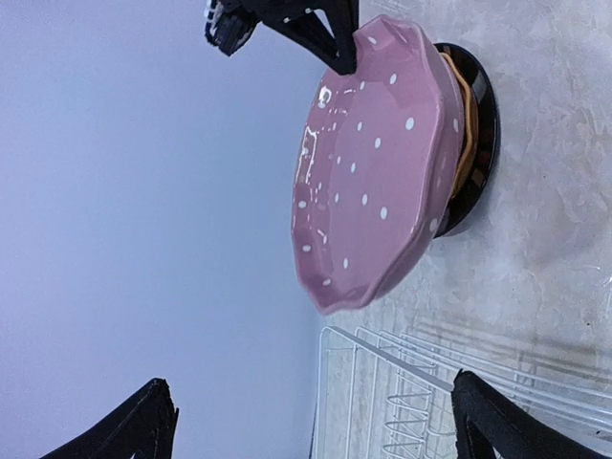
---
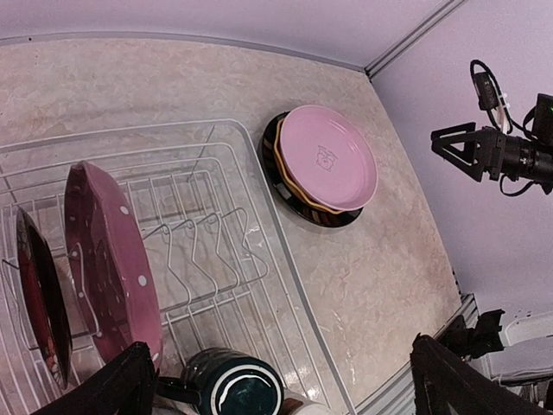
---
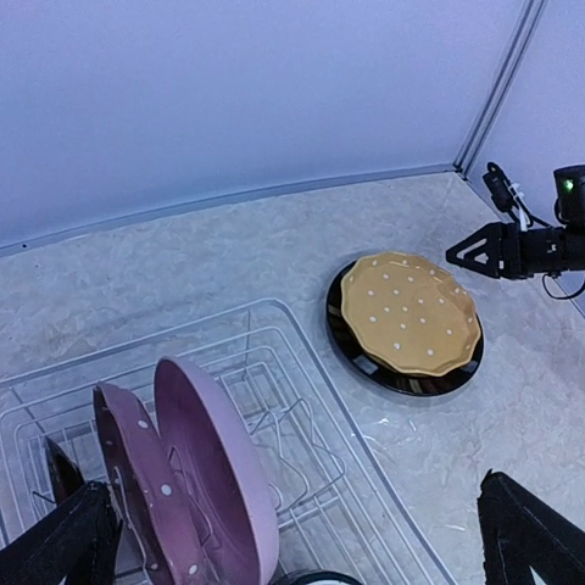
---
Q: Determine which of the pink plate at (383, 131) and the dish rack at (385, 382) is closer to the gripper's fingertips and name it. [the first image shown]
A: The pink plate
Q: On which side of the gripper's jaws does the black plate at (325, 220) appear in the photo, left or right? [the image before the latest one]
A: Right
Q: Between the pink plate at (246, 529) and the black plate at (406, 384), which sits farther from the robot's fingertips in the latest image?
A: The black plate
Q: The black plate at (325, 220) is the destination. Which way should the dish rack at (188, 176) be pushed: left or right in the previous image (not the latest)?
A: Right
